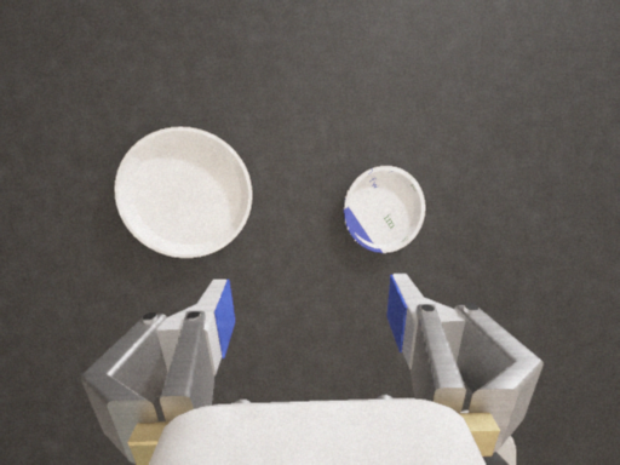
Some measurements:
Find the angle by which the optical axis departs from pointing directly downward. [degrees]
Around 13°
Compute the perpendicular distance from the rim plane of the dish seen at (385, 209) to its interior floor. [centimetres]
Around 0.9 cm
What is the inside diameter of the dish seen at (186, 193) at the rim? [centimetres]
Around 8.6 cm
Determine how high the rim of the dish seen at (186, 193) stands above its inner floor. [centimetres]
Around 1.2 cm
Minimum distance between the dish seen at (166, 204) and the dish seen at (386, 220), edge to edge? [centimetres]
Around 7.3 cm
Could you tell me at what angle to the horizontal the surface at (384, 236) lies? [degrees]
Around 1°
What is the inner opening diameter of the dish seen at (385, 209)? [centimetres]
Around 6.4 cm
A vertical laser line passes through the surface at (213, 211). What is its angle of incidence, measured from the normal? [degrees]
Around 0°
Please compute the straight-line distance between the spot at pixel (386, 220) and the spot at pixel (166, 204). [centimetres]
Around 17.4 cm
